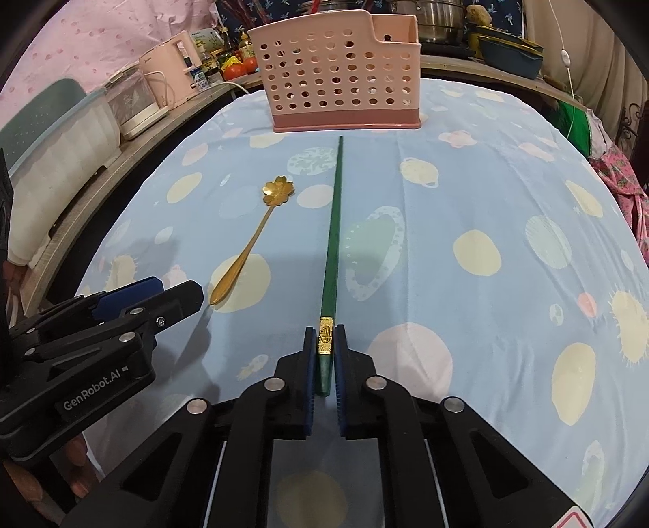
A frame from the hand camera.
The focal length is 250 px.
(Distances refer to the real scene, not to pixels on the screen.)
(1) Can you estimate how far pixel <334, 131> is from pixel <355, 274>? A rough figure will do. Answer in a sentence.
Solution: The vector from pixel <355, 274> to pixel <334, 131> has a length of 19 cm.
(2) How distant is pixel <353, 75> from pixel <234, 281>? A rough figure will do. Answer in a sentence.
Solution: A string stretched from pixel <234, 281> to pixel <353, 75> would measure 24 cm.
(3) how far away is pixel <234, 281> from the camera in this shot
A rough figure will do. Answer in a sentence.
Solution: As far as I can tell, pixel <234, 281> is 16 cm from the camera.
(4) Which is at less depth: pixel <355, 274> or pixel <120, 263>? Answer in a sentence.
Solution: The nearer to the camera, of pixel <355, 274> and pixel <120, 263>, is pixel <355, 274>.
